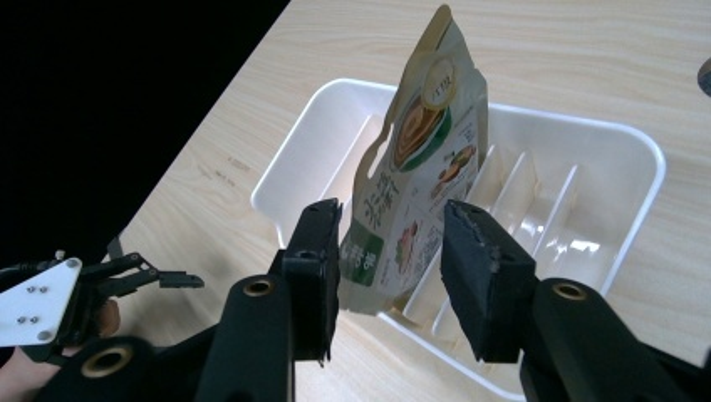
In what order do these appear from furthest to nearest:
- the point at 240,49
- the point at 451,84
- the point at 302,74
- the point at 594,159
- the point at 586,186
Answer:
the point at 240,49
the point at 302,74
the point at 586,186
the point at 594,159
the point at 451,84

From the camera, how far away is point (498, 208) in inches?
8.62

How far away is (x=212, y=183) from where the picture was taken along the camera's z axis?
47.5 centimetres

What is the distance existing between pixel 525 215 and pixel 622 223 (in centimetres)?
5.8

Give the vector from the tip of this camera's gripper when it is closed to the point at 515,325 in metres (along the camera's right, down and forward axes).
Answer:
(0.024, 0.019, -0.039)

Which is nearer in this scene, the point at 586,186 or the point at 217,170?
the point at 586,186

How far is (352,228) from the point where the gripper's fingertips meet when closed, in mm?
33

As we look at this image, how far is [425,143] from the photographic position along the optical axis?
168 millimetres

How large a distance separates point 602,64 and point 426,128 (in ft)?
0.709

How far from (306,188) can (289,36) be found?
0.324 meters

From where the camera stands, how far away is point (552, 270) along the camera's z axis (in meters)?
0.242

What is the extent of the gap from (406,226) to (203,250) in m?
0.320

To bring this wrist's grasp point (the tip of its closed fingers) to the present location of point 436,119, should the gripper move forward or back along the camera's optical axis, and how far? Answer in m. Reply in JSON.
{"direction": "forward", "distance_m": 0.053}

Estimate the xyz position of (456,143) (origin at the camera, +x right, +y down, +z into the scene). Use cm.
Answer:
(5.2, -2.9, 18.4)

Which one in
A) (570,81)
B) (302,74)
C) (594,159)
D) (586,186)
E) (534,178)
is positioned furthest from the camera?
(302,74)

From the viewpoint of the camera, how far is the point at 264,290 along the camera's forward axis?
69mm

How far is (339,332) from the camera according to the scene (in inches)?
11.91

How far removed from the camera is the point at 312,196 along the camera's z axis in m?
0.316

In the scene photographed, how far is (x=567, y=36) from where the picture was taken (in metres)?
0.309

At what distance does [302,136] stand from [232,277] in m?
0.186

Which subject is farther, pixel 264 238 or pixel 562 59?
pixel 264 238

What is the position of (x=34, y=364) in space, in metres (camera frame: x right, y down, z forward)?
(-0.285, 0.146, 0.322)

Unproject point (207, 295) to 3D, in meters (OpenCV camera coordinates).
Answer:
(-0.162, 0.104, 0.397)

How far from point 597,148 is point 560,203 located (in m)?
0.035

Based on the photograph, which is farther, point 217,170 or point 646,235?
point 217,170

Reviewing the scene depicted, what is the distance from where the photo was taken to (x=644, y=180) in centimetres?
17.2

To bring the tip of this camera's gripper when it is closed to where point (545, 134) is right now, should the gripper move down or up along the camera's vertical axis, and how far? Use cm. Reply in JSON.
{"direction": "up", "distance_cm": 4.4}
